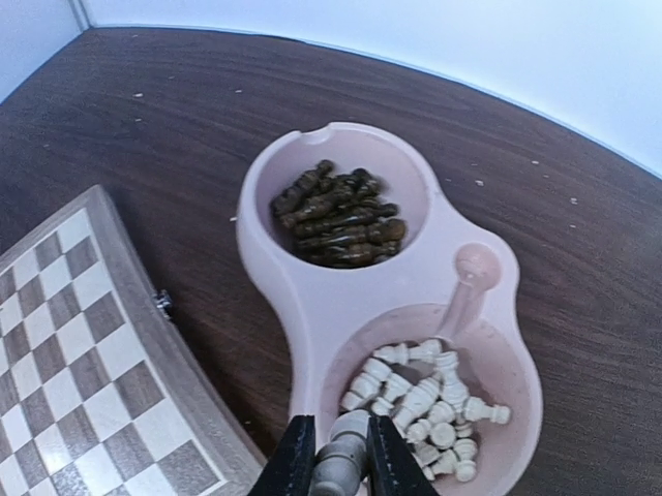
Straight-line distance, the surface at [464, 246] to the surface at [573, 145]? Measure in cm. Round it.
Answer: Straight line: 28 centimetres.
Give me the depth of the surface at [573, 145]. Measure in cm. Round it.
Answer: That's 35 centimetres.
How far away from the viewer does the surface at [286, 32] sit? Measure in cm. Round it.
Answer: 46 centimetres, roughly.
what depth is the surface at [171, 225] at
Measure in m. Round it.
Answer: The camera is 0.28 metres from the surface at [171, 225].
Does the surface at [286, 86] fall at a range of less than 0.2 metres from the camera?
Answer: No.
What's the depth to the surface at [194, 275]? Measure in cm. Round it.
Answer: It's 26 centimetres away.
